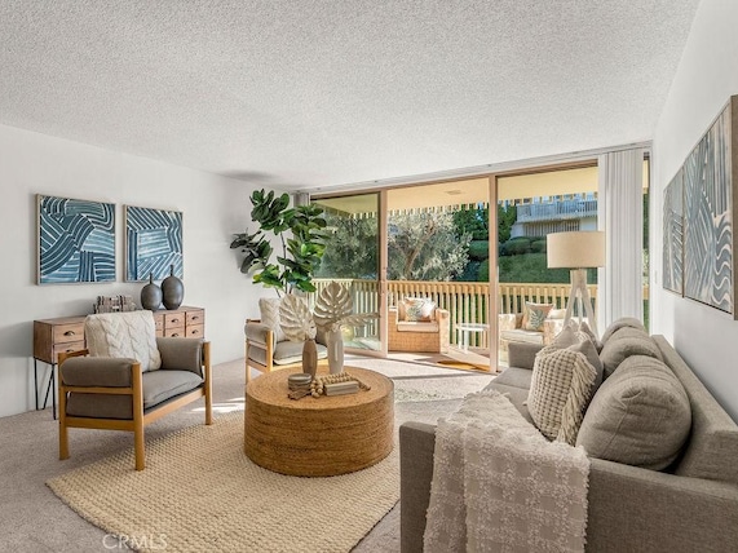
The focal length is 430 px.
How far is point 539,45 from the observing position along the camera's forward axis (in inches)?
90.9

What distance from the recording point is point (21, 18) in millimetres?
1961

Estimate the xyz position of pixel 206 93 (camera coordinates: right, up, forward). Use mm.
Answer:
(-1077, 1207, 2823)

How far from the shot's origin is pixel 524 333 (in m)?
4.96

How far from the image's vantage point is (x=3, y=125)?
11.1 ft

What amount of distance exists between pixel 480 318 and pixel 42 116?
502 cm

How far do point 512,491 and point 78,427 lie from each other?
2.52 m

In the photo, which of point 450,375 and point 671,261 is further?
point 450,375

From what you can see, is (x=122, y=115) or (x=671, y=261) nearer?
(x=671, y=261)

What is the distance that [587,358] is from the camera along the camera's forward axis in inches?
78.0

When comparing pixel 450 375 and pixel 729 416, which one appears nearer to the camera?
pixel 729 416

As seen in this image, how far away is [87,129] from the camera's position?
3.52 m

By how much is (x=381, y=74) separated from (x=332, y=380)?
1.92 m

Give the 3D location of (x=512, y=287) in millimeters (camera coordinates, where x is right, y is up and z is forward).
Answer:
(1663, -127, 5109)

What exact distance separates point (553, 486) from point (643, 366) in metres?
0.73

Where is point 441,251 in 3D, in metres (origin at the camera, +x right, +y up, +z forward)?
(0.96, 0.34, 5.84)

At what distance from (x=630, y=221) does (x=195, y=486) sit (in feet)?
13.9

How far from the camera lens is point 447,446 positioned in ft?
4.69

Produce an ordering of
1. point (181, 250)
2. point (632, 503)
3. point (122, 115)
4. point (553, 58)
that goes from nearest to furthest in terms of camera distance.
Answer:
point (632, 503) → point (553, 58) → point (122, 115) → point (181, 250)

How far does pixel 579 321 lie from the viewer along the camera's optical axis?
12.0ft

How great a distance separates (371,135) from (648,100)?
79.5 inches

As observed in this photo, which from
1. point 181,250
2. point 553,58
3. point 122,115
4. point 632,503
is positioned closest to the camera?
point 632,503

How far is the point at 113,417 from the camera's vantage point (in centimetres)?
251
